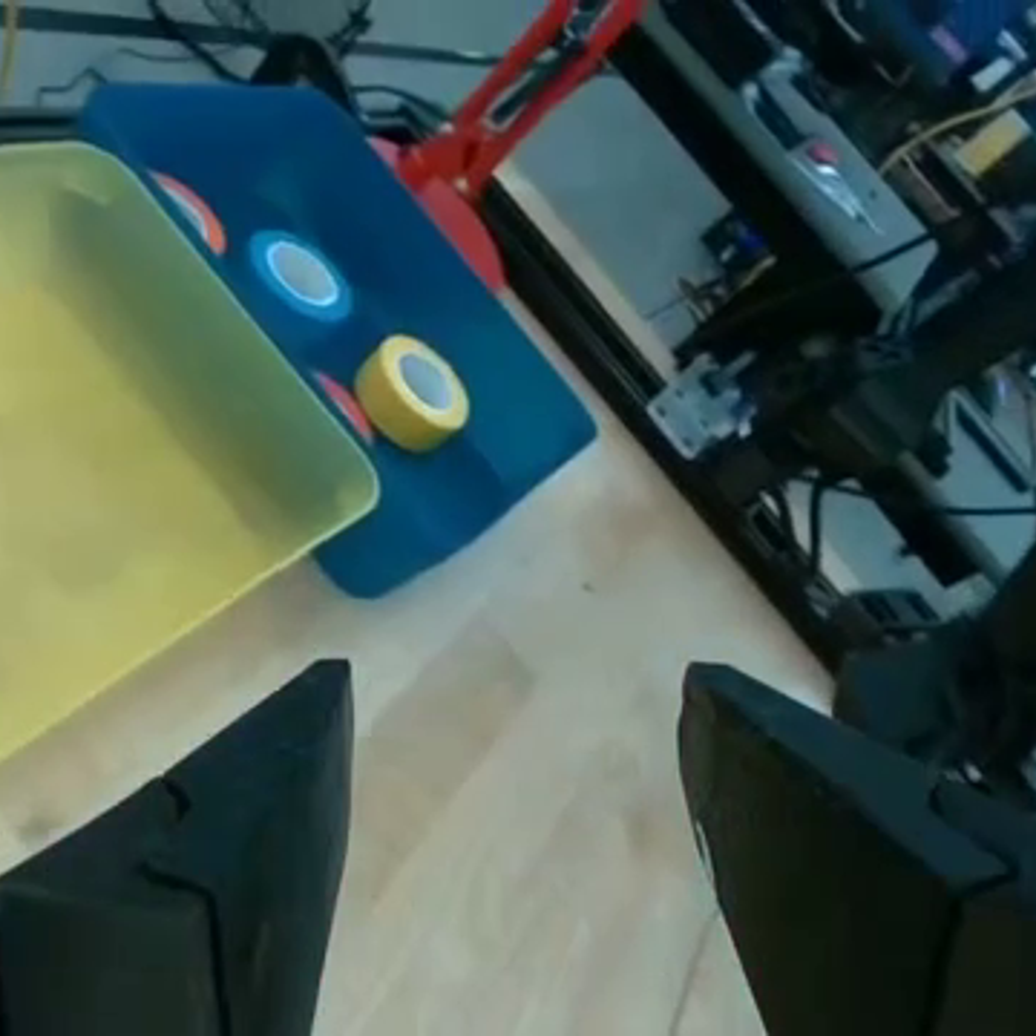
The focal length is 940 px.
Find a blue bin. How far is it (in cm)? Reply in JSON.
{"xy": [260, 145], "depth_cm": 51.8}
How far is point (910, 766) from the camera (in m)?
0.077
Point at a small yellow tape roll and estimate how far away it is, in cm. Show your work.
Pixel: (407, 387)
Opposite edges: (377, 350), (445, 439)
Apparent size = √((445 - 377)² + (439 - 350)²) = 112 px
Real size ≈ 5.9 cm
Depth = focal length × real size / apparent size = 940 × 5.9 / 112 = 49.5 cm
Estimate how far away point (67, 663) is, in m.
0.318
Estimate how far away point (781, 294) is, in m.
0.871
